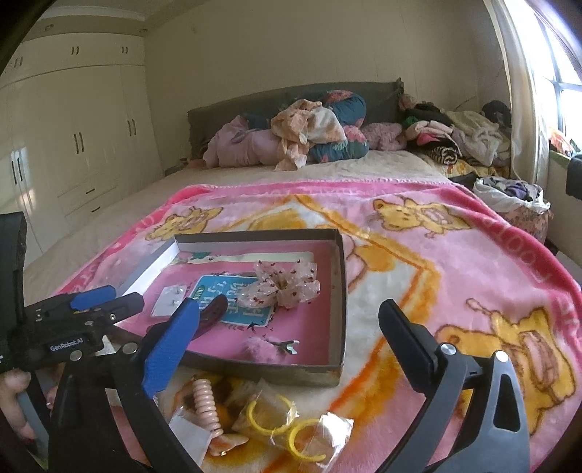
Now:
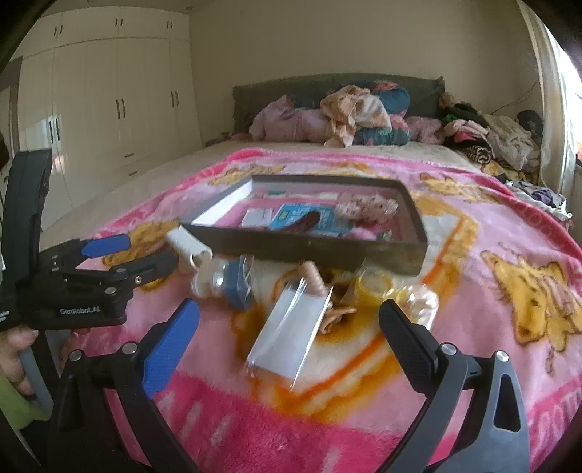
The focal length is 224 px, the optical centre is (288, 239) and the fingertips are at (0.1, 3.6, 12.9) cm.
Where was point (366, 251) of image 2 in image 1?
[262, 372]
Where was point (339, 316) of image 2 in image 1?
[231, 446]
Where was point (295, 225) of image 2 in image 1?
[203, 314]
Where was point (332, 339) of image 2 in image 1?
[226, 461]
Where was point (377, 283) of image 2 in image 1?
[269, 415]
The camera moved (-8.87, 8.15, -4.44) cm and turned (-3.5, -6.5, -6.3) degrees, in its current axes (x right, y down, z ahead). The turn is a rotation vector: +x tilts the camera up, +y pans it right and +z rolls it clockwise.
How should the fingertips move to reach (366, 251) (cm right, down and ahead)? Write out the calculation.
Match in image 1: (262, 372)
Lens distortion: too large to triangulate
Estimated depth ~ 20.6 cm
Right of the camera ~ 7.5 cm
Down from the camera ~ 1.2 cm
Offset = (right, down, depth) - fingertips = (7.5, 1.2, 20.6) - (0.1, 3.6, 12.9) = (7.4, -2.4, 7.7) cm
Would the fingertips close on that exact spot? no
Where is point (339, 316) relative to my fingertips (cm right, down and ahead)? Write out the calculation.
Match in image 1: (231, 446)
Lens distortion: too large to triangulate
Estimated depth ~ 16.7 cm
Right of the camera ~ 4.1 cm
Down from the camera ~ 6.1 cm
Offset = (right, down, depth) - fingertips = (4.1, 6.1, 16.7) - (0.1, 3.6, 12.9) = (4.0, 2.5, 3.8) cm
Would the fingertips close on that exact spot? no
